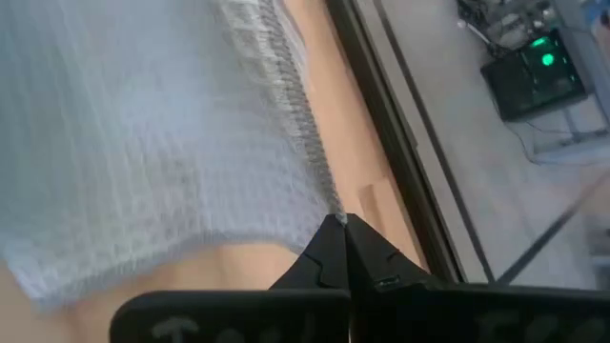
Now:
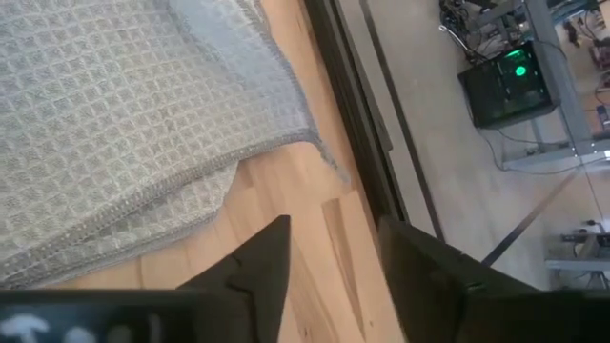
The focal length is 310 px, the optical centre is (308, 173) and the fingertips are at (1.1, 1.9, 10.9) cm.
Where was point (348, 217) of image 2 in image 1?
[380, 198]
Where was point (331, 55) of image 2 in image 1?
[358, 61]
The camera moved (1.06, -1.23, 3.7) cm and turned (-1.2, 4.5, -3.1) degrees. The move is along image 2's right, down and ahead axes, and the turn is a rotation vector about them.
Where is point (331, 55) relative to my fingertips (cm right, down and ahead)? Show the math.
Match in image 1: (358, 61)
Lens distortion: small
Without the rotation = (358, 61) rotated by (1.2, -4.5, 3.1) degrees = (340, 57)
Parallax in x = 340 − 331 = 9 px, too small to triangulate
Estimated depth ≈ 25.4 cm
Right of the camera = (x − centre x) × depth ÷ focal length = (331 − 308) × 25.4 ÷ 310 = 1.9 cm
Down from the camera = (y − centre y) × depth ÷ focal length = (55 − 173) × 25.4 ÷ 310 = -9.7 cm
Offset = (right, down, depth) − fingertips = (1.9, -9.7, 25.4) − (1.1, 1.9, 10.9) = (0.8, -11.6, 14.5) cm
Would the fingertips close on that exact spot? no
